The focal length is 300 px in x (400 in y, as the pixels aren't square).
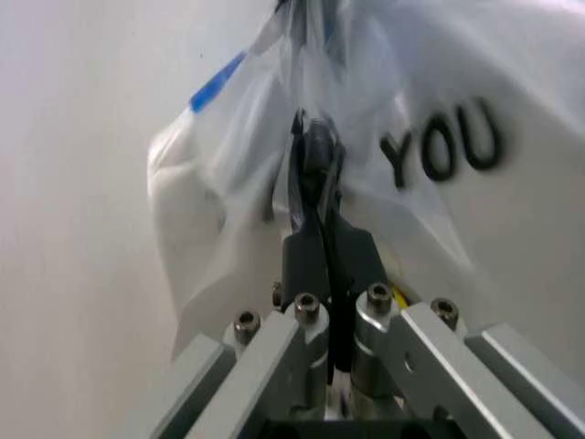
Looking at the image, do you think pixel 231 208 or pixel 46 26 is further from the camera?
pixel 46 26

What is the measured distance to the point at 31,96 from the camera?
38.3cm

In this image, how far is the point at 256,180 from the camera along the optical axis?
0.25 metres

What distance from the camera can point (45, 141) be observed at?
38.1cm

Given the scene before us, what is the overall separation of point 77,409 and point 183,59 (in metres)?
0.38

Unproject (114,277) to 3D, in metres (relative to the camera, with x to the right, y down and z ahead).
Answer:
(-0.214, 0.051, 0.357)

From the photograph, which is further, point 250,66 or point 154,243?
point 154,243

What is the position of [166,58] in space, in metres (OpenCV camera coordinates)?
(-0.130, -0.129, 0.309)

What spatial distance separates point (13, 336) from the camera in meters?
0.44

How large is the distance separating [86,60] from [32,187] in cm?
16.0

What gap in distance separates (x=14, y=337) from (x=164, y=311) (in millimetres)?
294

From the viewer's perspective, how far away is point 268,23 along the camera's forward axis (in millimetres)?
261

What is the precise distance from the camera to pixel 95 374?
0.38 metres

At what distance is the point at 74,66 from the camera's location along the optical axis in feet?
1.16

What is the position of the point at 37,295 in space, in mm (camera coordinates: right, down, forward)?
(-357, 79, 411)

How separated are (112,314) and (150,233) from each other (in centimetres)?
10.2

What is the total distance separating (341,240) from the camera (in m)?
0.12

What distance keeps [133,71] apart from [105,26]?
0.06 meters

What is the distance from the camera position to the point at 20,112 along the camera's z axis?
392 millimetres

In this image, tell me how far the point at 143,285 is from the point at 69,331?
0.15m
